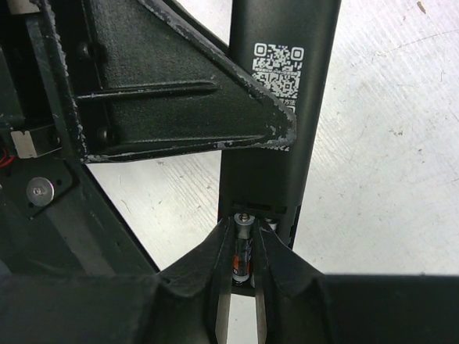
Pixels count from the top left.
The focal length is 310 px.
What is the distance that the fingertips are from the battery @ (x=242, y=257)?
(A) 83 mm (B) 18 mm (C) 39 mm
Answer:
B
